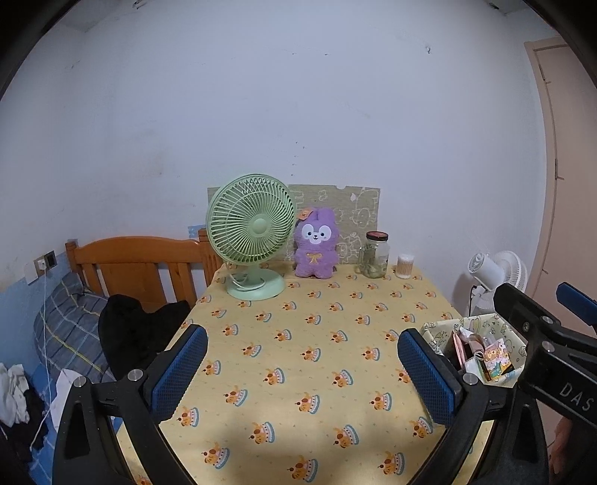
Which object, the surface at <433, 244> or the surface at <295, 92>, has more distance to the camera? Looks like the surface at <433, 244>.
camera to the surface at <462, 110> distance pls Depth: 597 millimetres.
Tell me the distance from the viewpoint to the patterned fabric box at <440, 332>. I'd say 337 millimetres.
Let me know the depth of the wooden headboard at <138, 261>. 788 millimetres from the camera.
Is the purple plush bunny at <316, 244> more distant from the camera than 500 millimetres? Yes.
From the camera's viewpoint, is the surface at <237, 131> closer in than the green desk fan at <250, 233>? No.
